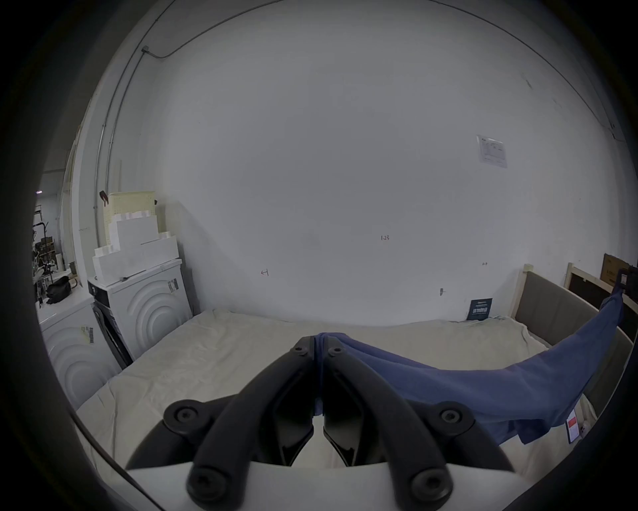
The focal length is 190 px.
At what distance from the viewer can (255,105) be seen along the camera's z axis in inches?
32.05

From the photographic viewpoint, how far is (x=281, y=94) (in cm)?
77.7

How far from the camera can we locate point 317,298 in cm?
100.1

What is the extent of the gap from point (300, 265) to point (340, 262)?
0.209 metres

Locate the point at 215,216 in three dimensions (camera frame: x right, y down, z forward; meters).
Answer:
(-0.633, -0.239, 1.018)

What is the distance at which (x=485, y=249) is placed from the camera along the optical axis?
765 mm

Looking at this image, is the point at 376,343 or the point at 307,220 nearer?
the point at 376,343

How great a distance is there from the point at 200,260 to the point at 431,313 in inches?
58.31

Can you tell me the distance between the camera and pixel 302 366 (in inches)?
3.10

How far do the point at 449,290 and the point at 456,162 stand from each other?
67.4cm

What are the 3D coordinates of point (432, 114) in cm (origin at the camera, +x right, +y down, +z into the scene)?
(57.8, -72.4, 66.8)

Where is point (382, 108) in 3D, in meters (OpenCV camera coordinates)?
(0.315, -0.734, 0.715)

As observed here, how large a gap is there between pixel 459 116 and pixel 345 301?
121.1 cm

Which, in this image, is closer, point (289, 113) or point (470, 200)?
point (470, 200)

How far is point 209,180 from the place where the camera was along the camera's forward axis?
3.200 feet

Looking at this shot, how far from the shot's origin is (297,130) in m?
0.820

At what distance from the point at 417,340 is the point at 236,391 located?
0.794 m

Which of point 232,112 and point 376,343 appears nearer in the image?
point 376,343

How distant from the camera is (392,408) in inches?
1.87

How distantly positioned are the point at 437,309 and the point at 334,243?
0.681m

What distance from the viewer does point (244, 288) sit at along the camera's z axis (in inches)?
42.65
